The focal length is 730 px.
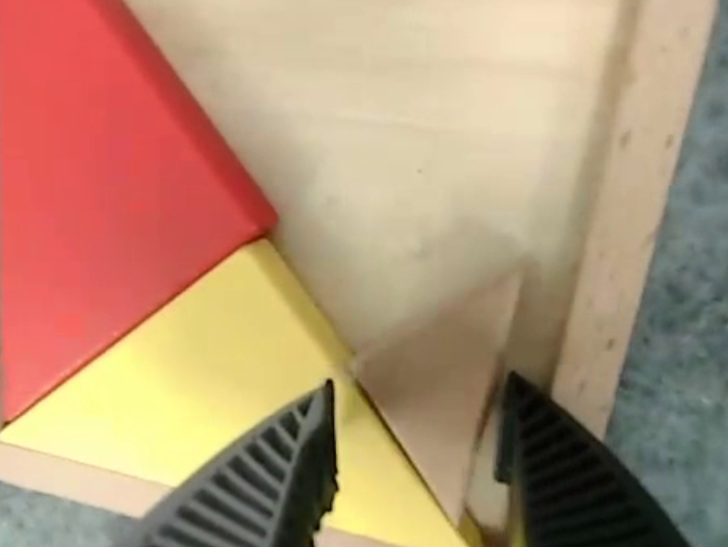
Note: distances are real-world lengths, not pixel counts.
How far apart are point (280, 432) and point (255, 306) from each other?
39 millimetres

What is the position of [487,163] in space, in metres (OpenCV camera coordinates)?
(0.022, -0.020, 0.132)

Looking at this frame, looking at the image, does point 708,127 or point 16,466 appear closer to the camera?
point 708,127

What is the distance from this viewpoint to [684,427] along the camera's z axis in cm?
13.0

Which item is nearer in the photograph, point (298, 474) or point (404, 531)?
point (298, 474)

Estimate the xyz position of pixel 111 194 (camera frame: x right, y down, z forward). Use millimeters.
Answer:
(-50, -15, 148)

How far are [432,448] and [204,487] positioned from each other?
0.056 meters

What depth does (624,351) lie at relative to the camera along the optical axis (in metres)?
0.127

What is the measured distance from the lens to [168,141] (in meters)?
0.141

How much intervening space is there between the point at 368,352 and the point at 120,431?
2.36 inches

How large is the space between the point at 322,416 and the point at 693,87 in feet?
0.259

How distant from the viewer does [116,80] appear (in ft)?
0.466

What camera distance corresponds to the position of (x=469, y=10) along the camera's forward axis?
12.7 cm

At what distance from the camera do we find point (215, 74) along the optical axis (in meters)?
0.142

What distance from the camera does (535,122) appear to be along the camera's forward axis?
0.420 ft

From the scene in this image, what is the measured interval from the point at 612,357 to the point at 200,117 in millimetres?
89

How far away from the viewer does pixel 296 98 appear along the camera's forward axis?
0.139 m

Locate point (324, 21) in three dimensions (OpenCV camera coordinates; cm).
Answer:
(-0.7, -4.5, 13.4)

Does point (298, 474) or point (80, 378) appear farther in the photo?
point (80, 378)

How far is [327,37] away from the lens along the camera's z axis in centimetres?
13.4

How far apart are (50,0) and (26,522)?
0.118 meters
